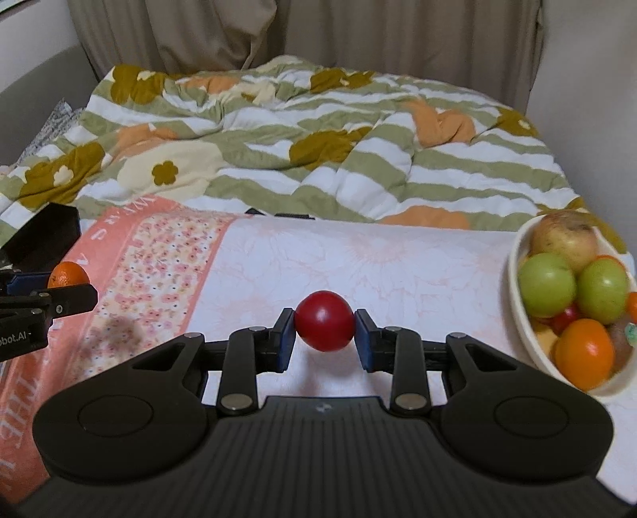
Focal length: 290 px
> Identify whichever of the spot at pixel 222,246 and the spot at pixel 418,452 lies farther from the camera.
the spot at pixel 222,246
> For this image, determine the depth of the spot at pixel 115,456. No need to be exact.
Depth: 33 mm.
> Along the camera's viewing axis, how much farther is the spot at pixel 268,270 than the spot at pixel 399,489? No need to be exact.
The spot at pixel 268,270 is 218 mm farther back.
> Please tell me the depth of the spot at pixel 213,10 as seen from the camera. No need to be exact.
Close to 861 mm.
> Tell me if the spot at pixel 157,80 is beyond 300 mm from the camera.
yep
